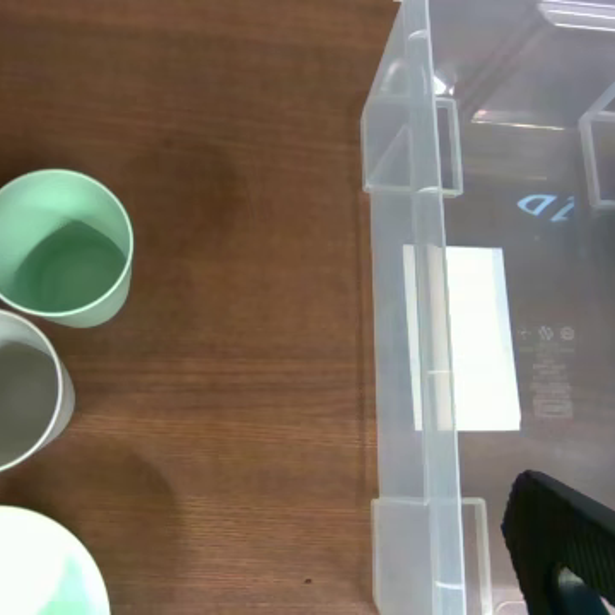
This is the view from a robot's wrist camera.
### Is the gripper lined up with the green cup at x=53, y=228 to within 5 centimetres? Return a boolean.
False

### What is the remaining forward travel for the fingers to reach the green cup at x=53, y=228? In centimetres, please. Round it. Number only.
25

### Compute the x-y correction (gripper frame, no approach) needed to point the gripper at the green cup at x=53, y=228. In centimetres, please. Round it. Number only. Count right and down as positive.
(-12, 3)

